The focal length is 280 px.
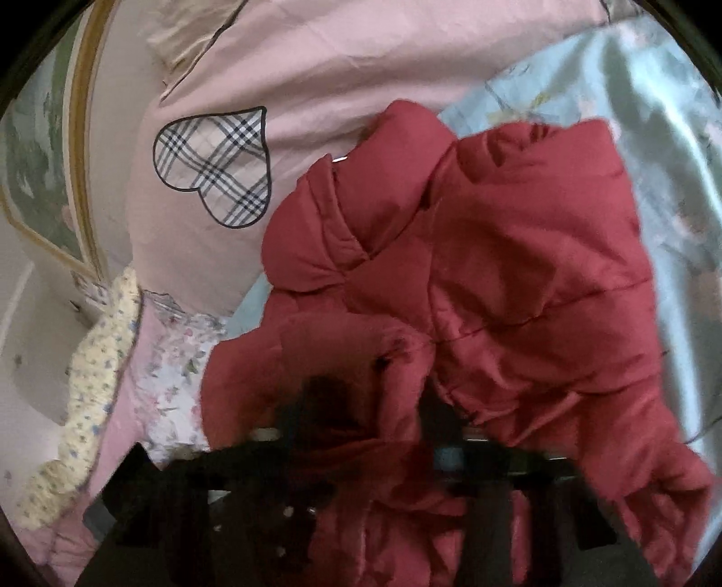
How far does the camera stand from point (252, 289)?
51.9cm

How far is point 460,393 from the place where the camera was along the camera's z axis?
0.134 meters

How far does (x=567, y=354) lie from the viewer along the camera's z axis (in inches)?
3.53

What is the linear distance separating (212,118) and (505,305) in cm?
35.3

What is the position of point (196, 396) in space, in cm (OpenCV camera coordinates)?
(-44.3, 22.7, 60.4)

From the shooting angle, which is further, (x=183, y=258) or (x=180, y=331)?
(x=180, y=331)

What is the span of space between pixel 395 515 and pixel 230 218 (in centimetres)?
41.1

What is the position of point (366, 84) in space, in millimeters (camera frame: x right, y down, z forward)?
(0, -221, 208)

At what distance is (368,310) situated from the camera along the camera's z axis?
0.603 ft

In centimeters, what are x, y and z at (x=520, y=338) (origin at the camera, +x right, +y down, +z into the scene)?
(6.8, 1.3, 10.9)

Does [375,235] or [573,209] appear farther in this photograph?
[375,235]

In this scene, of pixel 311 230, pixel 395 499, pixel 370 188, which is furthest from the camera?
pixel 311 230

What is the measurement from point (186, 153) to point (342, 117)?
0.698ft

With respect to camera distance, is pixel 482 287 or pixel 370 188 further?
pixel 370 188

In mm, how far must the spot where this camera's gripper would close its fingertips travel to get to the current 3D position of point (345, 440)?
41

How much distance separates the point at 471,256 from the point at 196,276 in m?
0.558

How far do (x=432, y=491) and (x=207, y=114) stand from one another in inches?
15.90

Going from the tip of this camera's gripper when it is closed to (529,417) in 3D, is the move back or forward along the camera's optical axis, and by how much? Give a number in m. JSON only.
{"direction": "back", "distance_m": 0.029}

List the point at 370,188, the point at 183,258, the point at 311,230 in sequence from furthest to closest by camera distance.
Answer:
1. the point at 183,258
2. the point at 311,230
3. the point at 370,188

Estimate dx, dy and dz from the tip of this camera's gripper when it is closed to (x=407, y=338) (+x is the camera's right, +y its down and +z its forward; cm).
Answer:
(1.7, -2.4, -0.9)

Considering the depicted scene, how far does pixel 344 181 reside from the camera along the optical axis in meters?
0.224

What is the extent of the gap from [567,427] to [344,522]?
0.178 m

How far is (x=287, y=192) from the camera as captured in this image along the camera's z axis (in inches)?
13.07

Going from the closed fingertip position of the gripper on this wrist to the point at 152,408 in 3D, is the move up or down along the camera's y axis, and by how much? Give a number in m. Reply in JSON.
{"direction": "down", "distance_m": 0.233}

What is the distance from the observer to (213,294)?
565 millimetres

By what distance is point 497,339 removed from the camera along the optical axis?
122mm

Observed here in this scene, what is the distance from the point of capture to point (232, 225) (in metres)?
0.375
